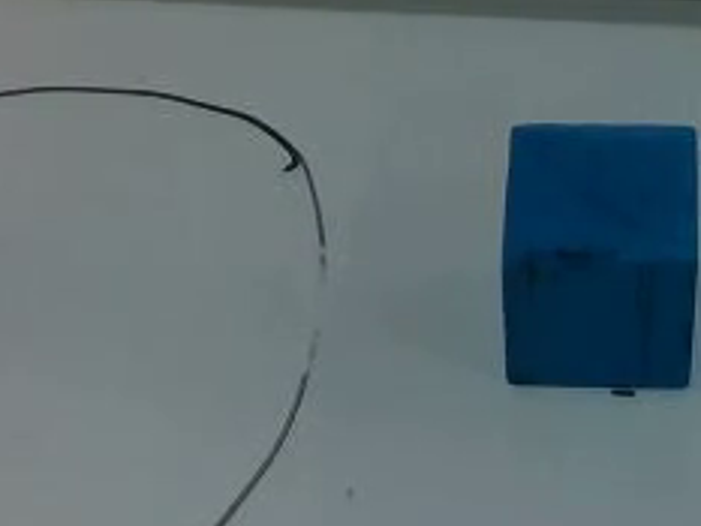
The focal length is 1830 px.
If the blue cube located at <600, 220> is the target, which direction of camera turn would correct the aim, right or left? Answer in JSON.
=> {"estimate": "right"}
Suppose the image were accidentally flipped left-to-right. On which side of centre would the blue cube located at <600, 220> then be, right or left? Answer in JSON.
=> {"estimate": "left"}
